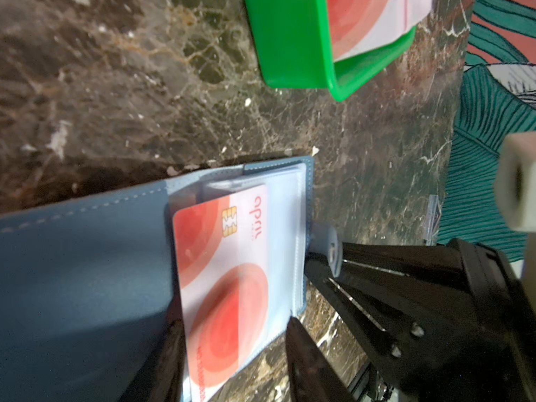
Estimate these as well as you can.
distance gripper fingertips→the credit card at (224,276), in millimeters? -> 21 mm
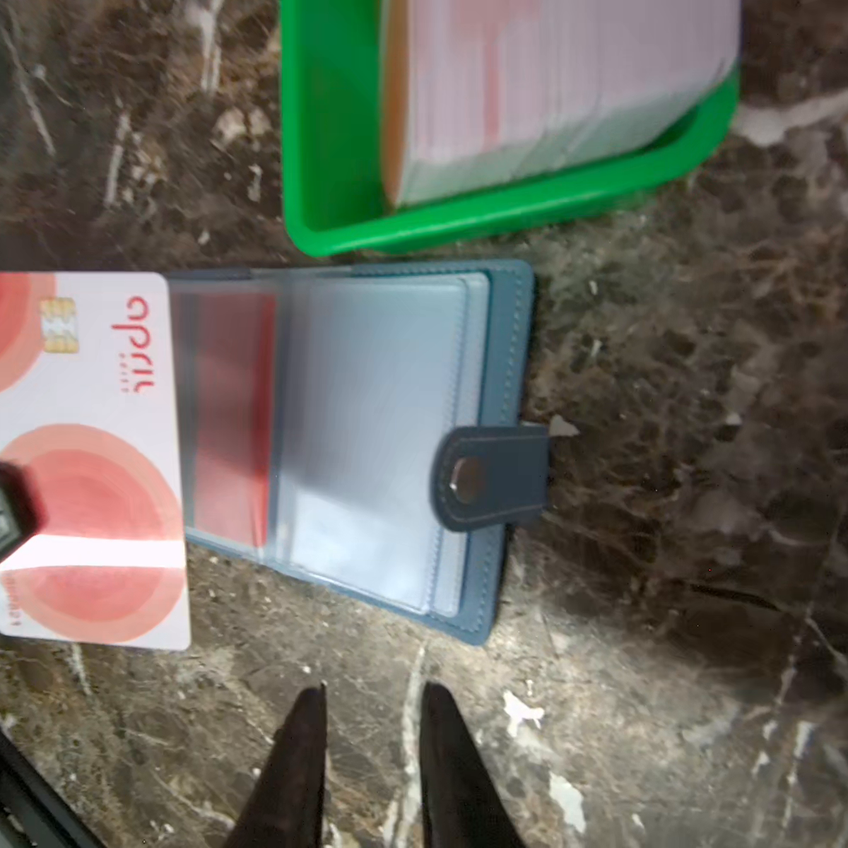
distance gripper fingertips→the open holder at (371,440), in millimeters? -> 77 mm
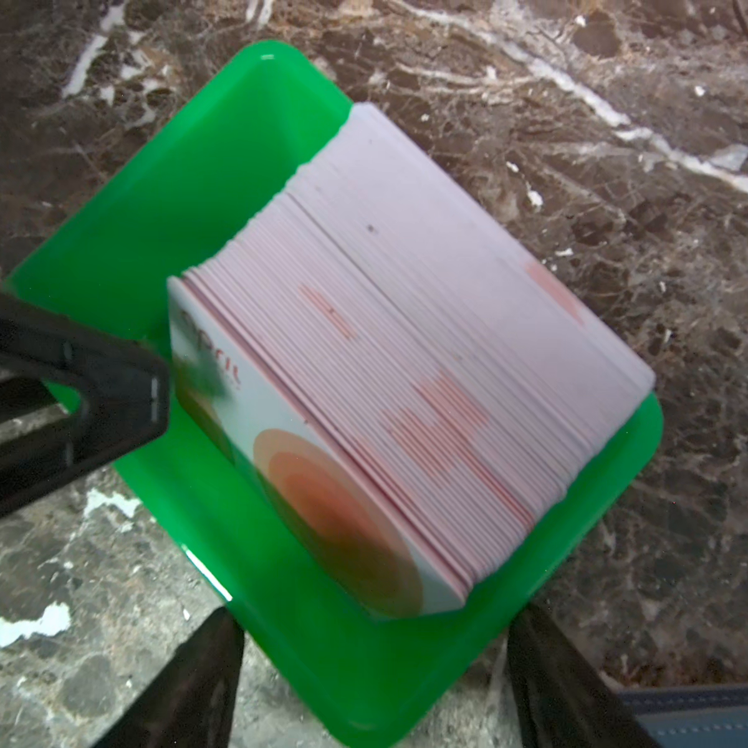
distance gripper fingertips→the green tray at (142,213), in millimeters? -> 110 mm
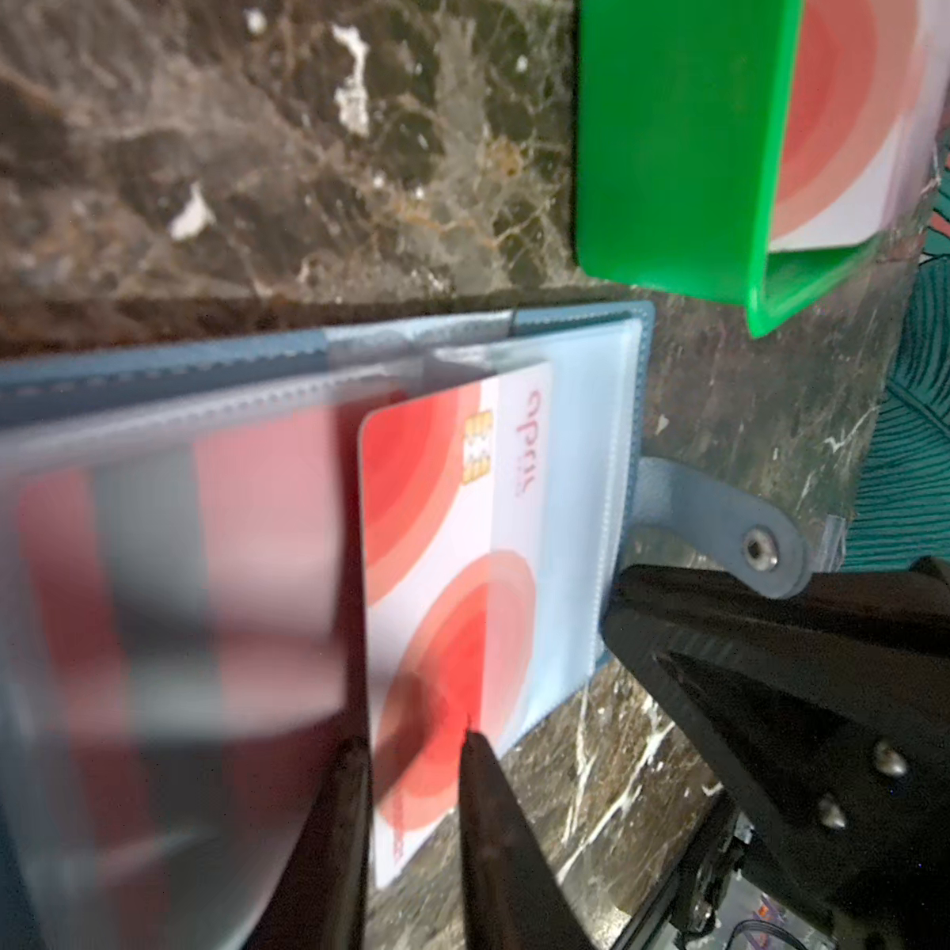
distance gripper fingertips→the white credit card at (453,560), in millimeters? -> 34 mm
